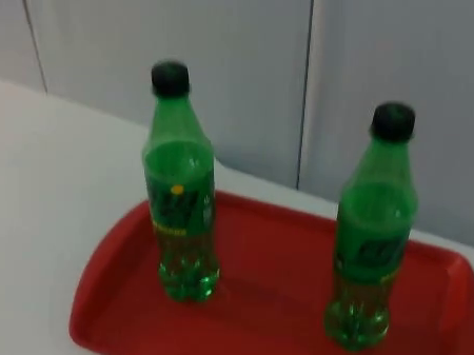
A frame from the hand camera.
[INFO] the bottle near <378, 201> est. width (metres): 0.057
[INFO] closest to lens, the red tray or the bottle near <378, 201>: bottle
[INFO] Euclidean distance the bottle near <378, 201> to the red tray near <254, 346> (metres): 0.197
